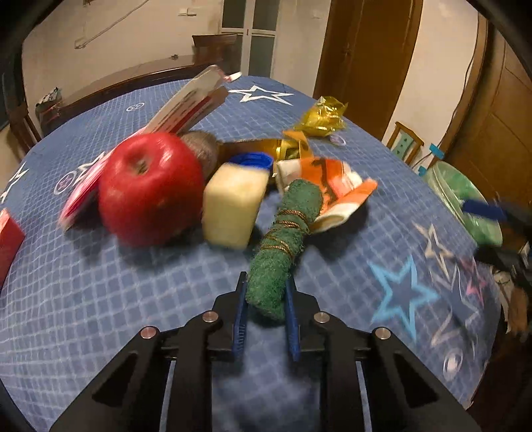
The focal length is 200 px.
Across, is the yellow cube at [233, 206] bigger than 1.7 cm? yes
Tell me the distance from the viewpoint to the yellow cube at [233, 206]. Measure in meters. 0.113 m
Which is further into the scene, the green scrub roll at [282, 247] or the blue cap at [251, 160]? the blue cap
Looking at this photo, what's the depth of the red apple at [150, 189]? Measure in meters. 0.098 m
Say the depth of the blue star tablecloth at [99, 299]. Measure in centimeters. 10.2 cm
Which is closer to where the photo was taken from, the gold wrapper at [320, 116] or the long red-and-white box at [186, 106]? the long red-and-white box
